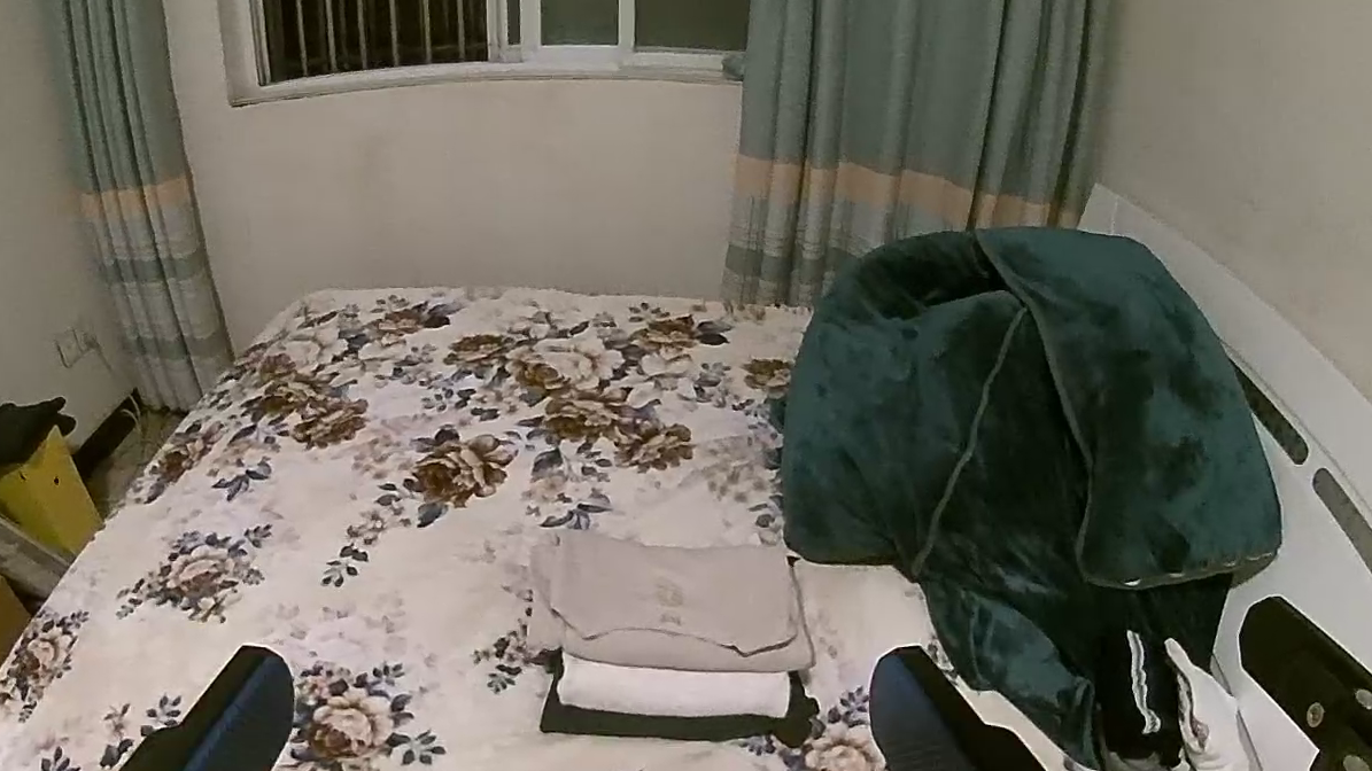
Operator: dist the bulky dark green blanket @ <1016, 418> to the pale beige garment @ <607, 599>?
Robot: From the bulky dark green blanket @ <1016, 418> to the pale beige garment @ <607, 599> it is 23.7 inches.
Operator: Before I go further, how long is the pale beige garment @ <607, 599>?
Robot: Tip to tip, the pale beige garment @ <607, 599> measures about 11.3 inches.
